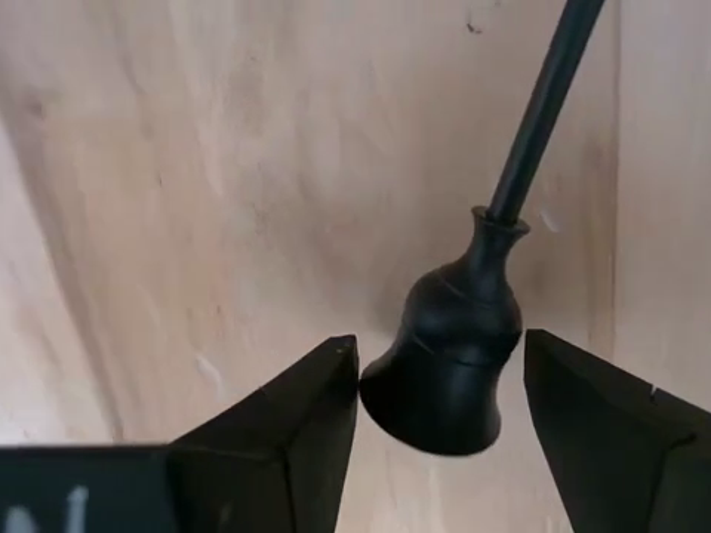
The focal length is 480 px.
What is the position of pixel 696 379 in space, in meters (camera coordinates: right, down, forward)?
(0.086, 0.029, 0.113)

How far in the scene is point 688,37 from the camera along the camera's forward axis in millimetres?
92

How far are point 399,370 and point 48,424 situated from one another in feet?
0.368

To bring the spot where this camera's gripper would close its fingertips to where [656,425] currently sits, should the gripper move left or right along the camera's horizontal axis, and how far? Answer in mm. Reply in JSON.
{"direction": "right", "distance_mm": 19}

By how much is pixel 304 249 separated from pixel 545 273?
0.058 metres

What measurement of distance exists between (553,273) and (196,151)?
8.8cm

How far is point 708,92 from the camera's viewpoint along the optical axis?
94 mm

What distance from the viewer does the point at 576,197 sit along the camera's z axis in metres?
0.105

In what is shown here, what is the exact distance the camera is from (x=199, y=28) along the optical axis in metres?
0.106

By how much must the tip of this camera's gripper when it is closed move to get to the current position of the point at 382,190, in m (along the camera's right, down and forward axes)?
(-0.014, -0.038, 0.003)

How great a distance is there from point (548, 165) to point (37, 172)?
0.393 feet

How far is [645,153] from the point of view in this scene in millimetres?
100

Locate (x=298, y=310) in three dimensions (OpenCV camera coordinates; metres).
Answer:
(-0.014, 0.011, 0.122)

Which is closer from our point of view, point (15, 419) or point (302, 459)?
point (302, 459)

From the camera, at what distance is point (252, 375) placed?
0.425ft

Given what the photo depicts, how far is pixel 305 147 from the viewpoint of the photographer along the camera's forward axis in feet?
0.362

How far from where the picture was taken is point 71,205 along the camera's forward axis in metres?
0.122

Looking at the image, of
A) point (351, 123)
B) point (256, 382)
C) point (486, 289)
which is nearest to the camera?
point (486, 289)

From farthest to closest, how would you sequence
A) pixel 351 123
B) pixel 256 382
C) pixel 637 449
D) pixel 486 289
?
pixel 256 382 → pixel 351 123 → pixel 486 289 → pixel 637 449

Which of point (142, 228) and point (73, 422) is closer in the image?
point (142, 228)

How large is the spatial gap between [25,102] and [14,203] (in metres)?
0.025

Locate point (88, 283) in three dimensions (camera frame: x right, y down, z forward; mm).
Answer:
(-68, 4, 128)

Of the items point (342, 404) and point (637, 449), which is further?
point (342, 404)

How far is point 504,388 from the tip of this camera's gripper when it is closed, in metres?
0.026

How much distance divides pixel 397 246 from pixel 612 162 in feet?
0.170

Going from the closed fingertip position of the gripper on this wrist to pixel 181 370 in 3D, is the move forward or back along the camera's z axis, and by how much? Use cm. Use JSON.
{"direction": "forward", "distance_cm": 2.4}

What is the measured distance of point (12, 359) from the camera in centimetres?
13.9
